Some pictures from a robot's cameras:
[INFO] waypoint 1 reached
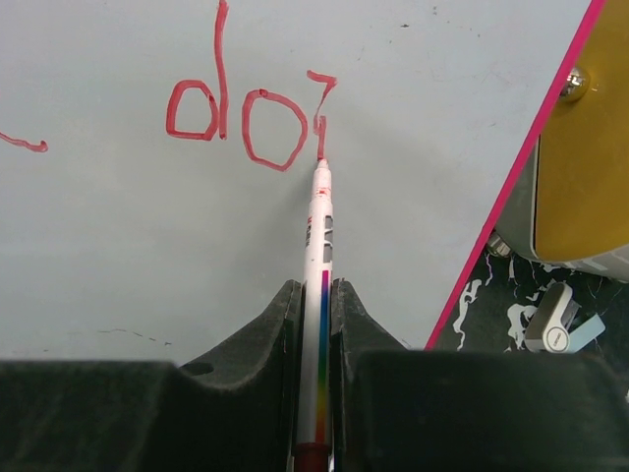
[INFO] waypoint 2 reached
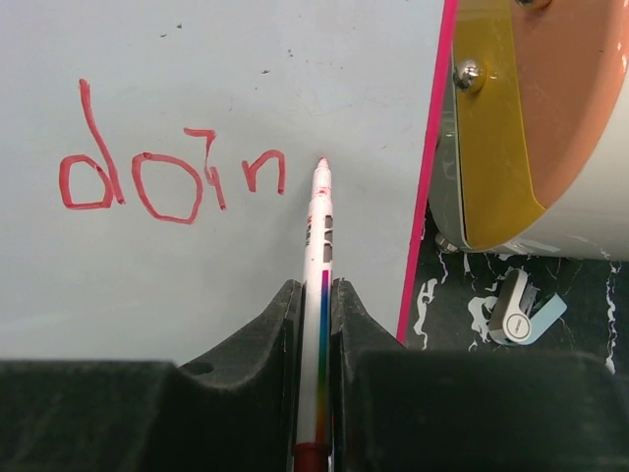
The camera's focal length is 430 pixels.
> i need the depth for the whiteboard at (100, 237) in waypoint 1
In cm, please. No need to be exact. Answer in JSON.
{"answer_cm": 21}
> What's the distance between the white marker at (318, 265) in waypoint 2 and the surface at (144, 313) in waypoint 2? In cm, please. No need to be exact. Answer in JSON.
{"answer_cm": 13}
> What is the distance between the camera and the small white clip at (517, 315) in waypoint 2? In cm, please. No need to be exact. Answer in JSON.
{"answer_cm": 34}
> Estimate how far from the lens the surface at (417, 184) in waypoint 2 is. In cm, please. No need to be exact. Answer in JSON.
{"answer_cm": 22}
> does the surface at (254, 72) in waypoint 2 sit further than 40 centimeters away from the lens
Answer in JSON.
{"answer": false}
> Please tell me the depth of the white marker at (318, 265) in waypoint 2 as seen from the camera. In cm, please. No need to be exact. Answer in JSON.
{"answer_cm": 14}
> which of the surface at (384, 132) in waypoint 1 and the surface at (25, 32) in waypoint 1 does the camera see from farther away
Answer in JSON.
{"answer": "surface at (384, 132) in waypoint 1"}
